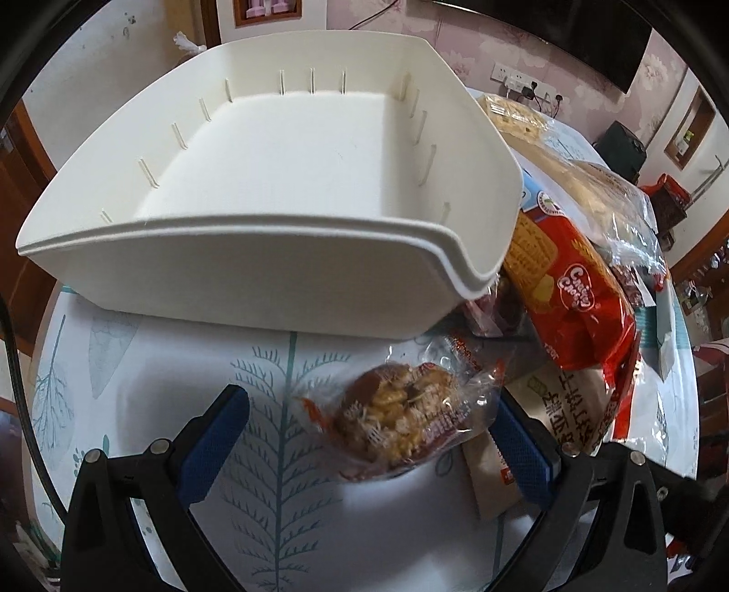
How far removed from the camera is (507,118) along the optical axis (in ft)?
0.489

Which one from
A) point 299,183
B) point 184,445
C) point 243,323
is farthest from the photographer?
point 299,183

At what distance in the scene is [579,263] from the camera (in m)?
0.081

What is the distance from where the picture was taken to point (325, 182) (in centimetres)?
18.2

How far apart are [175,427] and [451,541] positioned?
147mm

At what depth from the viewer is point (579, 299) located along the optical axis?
8.1cm

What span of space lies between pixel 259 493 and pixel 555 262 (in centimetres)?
16.0

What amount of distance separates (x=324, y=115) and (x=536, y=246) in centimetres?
23.8

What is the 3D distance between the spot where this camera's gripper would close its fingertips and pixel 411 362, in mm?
26

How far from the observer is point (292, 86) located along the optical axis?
0.807 ft

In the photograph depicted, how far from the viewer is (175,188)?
179 mm

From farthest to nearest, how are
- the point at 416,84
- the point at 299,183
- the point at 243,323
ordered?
1. the point at 416,84
2. the point at 299,183
3. the point at 243,323

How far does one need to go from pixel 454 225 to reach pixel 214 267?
10.1cm

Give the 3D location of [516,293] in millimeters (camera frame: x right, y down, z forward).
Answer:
(71, -7, 116)

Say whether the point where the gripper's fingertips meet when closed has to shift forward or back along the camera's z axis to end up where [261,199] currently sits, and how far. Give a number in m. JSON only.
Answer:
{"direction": "forward", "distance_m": 0.043}

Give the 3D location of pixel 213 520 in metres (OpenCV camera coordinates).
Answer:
(-0.072, 0.101, 0.091)

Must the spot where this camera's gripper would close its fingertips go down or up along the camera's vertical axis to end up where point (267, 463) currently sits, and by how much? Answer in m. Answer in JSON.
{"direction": "down", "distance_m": 0.035}

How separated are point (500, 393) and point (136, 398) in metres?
0.181

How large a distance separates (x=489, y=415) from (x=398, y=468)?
0.129 feet

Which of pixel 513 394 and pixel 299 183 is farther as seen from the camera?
pixel 299 183

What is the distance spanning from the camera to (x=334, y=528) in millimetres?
97

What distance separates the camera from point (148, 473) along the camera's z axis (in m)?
0.049

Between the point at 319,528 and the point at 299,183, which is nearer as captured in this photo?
the point at 319,528

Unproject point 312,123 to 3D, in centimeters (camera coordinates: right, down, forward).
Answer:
(-4.7, -17.7, 22.2)

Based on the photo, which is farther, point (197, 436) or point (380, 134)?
point (380, 134)

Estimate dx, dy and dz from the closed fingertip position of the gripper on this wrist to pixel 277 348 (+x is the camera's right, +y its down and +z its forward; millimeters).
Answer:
(-41, -16, 0)

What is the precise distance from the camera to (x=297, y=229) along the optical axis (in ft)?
0.172
